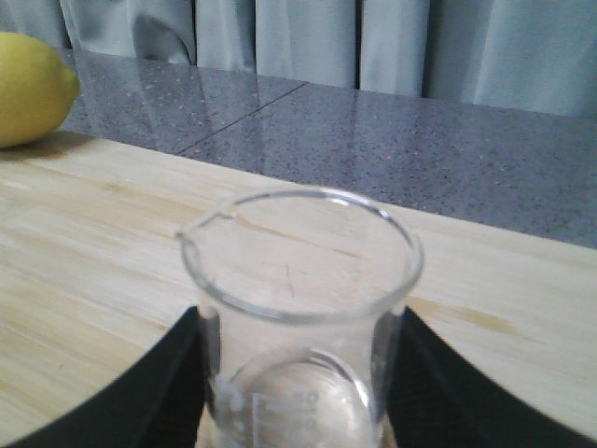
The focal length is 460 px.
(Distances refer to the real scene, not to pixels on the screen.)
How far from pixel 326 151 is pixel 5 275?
214 mm

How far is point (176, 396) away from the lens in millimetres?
83

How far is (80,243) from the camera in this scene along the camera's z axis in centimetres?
20.0

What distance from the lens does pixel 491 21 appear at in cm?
38.6

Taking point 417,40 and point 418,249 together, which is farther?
point 417,40

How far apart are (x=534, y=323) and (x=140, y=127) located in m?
0.322

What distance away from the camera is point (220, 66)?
0.538m

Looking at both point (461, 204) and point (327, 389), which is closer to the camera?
point (327, 389)

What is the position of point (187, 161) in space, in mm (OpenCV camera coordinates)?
(-68, -31, 272)

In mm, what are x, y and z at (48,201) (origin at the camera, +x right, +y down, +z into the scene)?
(-127, -7, 232)

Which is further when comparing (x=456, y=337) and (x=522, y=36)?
(x=522, y=36)

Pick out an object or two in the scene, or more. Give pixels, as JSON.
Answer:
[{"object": "beaker", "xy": [299, 318]}]

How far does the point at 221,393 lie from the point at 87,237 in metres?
0.130

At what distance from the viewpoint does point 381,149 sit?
33.5 centimetres

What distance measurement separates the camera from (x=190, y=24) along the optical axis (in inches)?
21.12

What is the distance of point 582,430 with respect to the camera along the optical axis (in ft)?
0.401

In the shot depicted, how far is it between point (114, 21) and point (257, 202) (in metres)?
0.593

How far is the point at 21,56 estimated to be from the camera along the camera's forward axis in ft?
0.843
